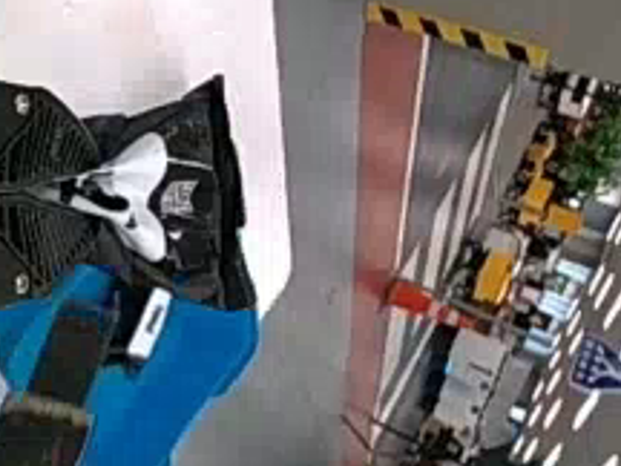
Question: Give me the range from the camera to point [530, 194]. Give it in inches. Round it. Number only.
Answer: 338

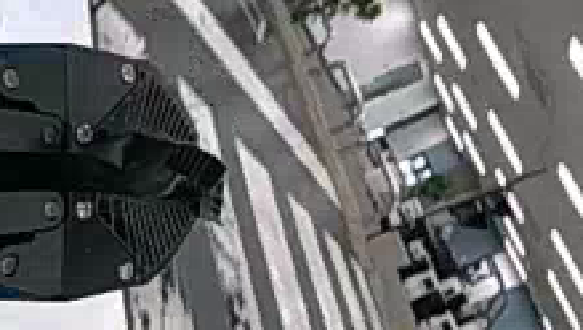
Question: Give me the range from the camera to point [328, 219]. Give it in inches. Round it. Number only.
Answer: 238

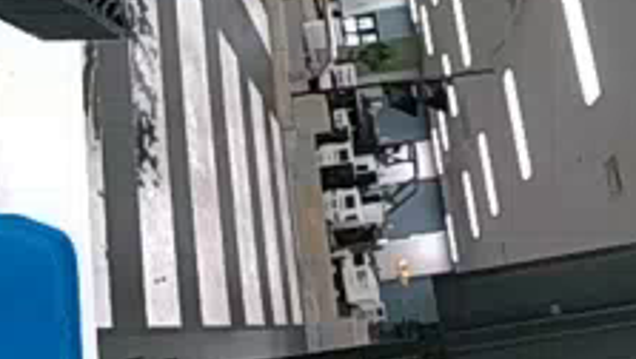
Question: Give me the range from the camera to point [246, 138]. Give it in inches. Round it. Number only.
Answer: 199

